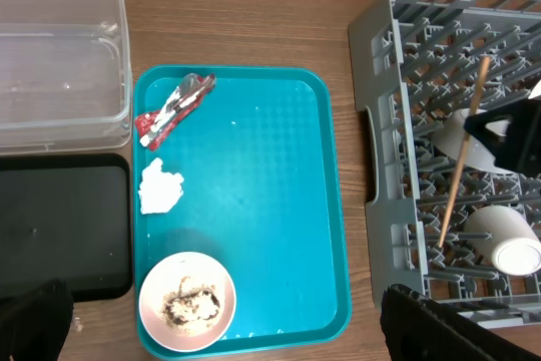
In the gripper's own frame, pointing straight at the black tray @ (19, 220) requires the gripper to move down.
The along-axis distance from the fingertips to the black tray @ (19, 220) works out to 29 centimetres.
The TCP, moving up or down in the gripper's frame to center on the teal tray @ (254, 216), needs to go 19 centimetres down.
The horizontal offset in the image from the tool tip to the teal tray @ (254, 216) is 4 centimetres to the right.
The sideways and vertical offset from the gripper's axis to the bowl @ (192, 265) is 5 centimetres to the left and 22 centimetres down.
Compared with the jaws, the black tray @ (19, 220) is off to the left.
